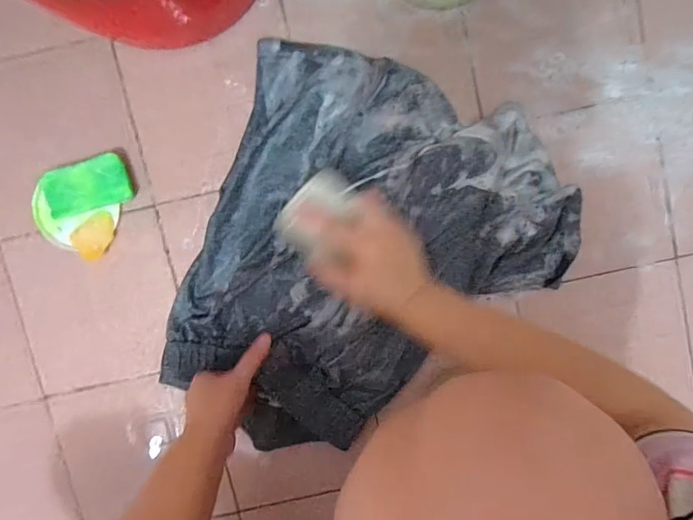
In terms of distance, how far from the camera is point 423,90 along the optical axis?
1.556ft

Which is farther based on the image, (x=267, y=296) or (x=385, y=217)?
(x=267, y=296)

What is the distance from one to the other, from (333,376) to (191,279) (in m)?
0.21

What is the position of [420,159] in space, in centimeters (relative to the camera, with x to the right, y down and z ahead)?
(8.6, -11.5, 46.9)

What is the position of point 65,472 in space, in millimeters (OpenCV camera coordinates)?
(-356, 271, 547)

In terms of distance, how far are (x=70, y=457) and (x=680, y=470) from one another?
64.4 cm

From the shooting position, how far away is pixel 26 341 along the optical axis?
54.0 cm

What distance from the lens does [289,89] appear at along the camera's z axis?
482 mm

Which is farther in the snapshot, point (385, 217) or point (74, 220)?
point (74, 220)

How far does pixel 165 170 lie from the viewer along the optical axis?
0.51 metres

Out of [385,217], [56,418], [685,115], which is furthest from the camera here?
[56,418]

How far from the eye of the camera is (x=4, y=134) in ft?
1.70

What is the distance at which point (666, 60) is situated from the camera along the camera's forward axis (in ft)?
1.54

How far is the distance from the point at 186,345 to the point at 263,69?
0.33 meters

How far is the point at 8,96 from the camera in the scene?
50.7 centimetres

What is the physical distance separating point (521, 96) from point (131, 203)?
1.591 feet

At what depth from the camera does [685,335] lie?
1.608 feet

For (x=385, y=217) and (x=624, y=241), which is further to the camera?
(x=624, y=241)

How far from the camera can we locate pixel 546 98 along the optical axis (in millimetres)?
472

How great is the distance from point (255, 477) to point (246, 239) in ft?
1.00

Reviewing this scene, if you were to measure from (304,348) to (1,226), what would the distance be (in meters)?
0.40

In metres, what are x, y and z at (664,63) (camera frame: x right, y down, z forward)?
(0.378, -0.233, 0.469)

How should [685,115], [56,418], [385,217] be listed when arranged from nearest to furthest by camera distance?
[385,217]
[685,115]
[56,418]
